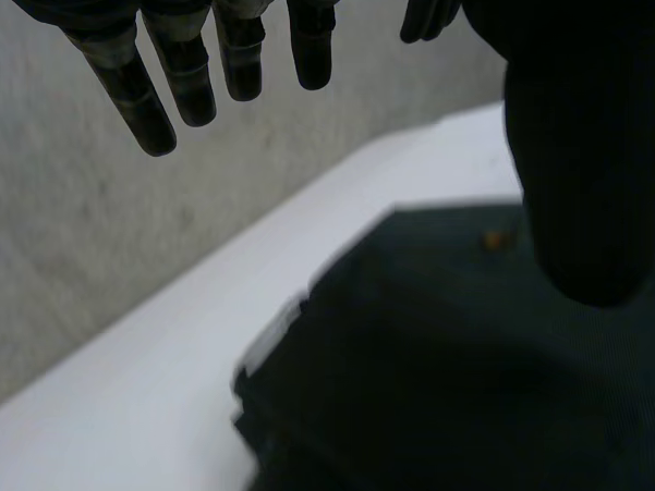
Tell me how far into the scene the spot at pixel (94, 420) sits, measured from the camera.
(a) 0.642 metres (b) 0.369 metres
b
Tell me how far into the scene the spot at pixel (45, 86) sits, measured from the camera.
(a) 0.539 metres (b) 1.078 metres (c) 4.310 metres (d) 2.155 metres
a
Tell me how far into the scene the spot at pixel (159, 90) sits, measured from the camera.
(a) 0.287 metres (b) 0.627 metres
b
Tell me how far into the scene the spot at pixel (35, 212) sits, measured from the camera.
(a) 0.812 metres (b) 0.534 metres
b
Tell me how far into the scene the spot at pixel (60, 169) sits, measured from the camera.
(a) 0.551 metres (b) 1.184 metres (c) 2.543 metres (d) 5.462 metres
a
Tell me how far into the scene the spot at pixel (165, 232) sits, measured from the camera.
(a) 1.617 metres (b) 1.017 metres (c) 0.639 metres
c
